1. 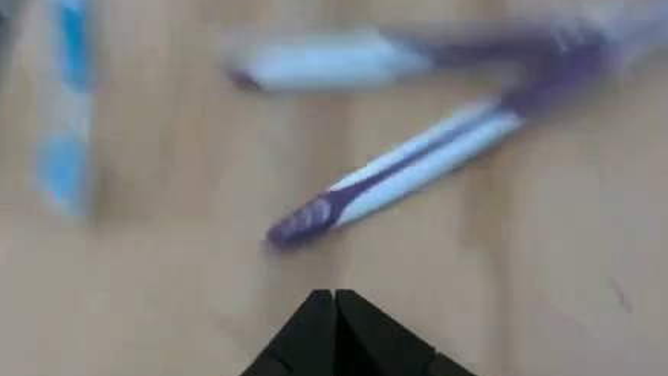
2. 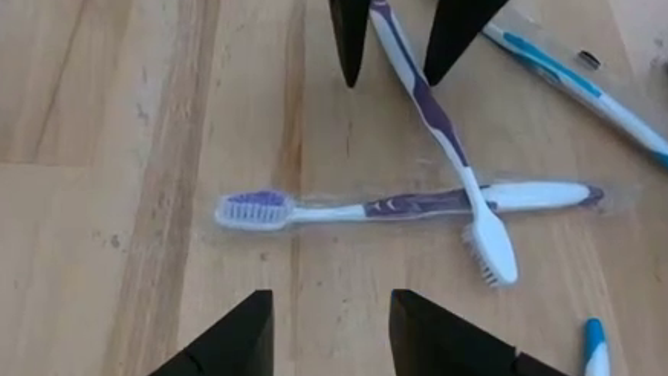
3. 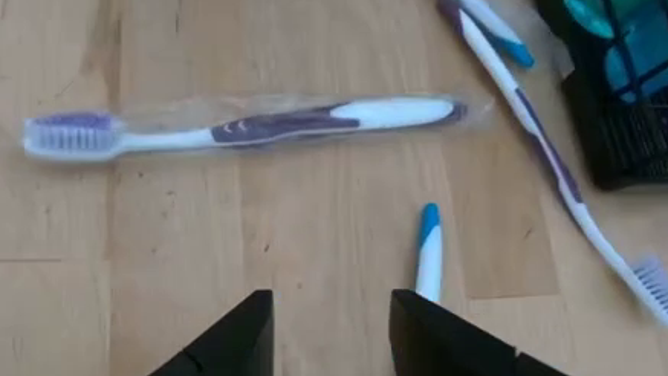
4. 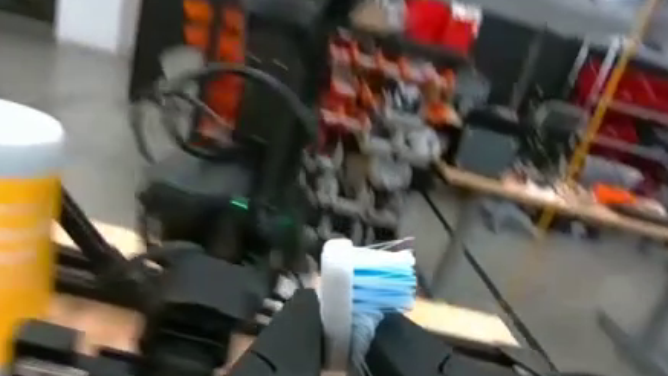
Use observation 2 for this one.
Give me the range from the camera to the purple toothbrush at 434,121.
25.9cm.
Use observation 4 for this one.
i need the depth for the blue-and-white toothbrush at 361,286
9.1cm.
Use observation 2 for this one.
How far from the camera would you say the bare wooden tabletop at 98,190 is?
20.8cm.
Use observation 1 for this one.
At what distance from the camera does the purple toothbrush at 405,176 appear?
15.8cm.
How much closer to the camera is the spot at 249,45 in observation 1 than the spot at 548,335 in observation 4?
243.7cm.
